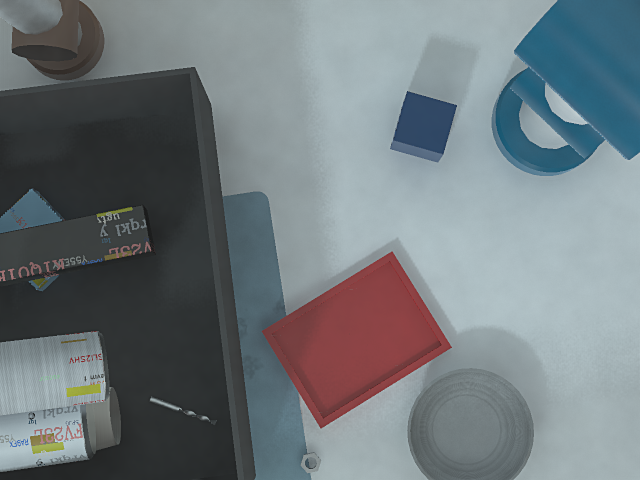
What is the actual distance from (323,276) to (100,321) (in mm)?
242

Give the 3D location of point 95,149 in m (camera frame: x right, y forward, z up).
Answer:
(-0.242, 1.241, 0.097)

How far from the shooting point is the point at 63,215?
1.235 metres

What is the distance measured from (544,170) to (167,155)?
40.2 cm

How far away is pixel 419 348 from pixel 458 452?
116 mm

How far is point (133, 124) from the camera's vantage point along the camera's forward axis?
124.4cm

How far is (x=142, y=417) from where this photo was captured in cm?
121.5

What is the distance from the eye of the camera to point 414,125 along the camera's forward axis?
1.195 metres

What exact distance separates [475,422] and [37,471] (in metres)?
0.463

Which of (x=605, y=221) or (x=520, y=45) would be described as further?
(x=605, y=221)

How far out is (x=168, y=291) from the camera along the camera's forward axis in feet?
4.028

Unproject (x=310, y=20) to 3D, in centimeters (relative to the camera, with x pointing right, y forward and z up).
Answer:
(-1.0, 126.0, 24.0)

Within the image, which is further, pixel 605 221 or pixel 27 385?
pixel 605 221

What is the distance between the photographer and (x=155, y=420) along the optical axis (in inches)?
47.84

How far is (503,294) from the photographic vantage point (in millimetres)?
1233

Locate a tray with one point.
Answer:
(356, 339)

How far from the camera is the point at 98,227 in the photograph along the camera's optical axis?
117.0 cm

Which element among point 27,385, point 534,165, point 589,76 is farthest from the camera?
point 534,165
